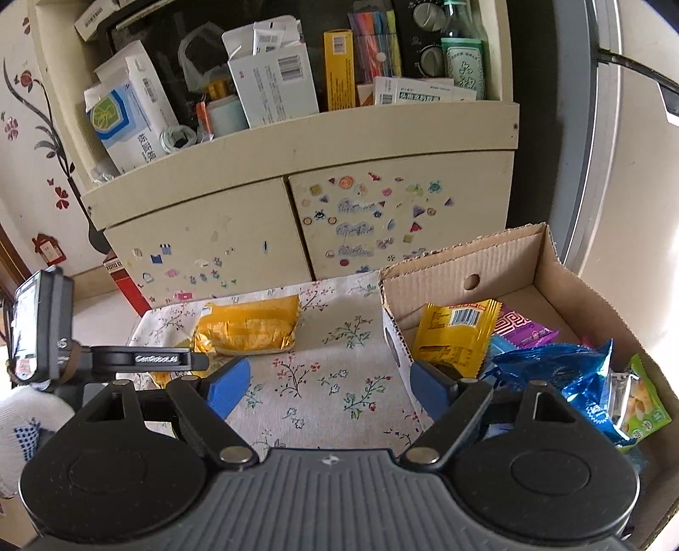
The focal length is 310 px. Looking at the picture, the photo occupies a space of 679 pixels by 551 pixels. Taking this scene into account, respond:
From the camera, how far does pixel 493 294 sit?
12.16 inches

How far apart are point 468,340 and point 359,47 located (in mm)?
336

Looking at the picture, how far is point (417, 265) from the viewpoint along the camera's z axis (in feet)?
0.88

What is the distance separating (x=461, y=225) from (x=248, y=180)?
263 millimetres

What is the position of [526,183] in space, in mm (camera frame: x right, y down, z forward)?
(303, -163, 400)

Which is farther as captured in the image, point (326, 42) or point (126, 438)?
point (326, 42)

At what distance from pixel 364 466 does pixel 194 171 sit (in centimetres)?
34.3

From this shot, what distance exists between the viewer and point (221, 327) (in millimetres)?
324

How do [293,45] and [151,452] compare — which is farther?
[293,45]

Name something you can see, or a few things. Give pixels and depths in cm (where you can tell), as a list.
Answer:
- purple packet (524, 331): 21.7 cm
- yellow barcode sachet (456, 335): 23.1 cm
- crinkled blue bag (556, 369): 14.6 cm
- open brown corrugated cardboard box (501, 259): 28.4 cm
- green packet (645, 407)

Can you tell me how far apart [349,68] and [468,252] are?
0.743 feet

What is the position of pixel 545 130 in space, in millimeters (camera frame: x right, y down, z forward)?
(292, -216, 314)

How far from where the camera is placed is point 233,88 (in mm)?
298

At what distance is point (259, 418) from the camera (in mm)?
278

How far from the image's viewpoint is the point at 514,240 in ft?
0.90

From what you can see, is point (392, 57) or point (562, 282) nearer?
point (562, 282)

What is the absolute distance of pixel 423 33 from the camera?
0.28m

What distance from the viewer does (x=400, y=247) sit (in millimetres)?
393
